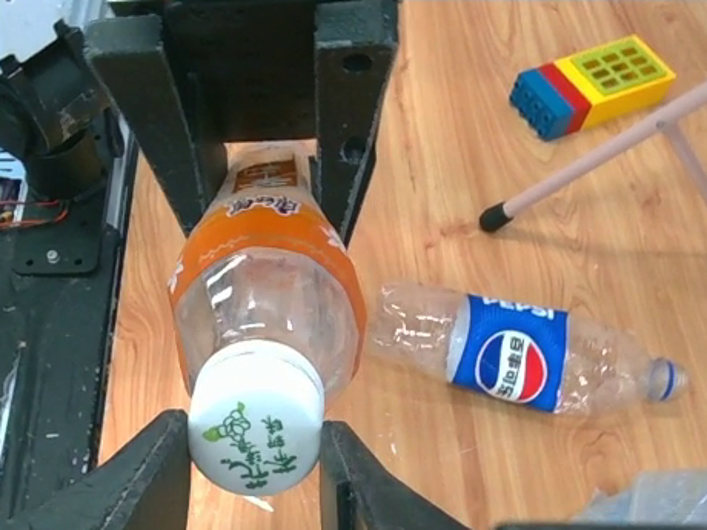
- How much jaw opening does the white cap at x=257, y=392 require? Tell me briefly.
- Somewhere near 0.028 m.
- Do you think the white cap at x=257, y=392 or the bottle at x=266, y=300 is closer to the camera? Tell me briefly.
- The white cap, it seems.
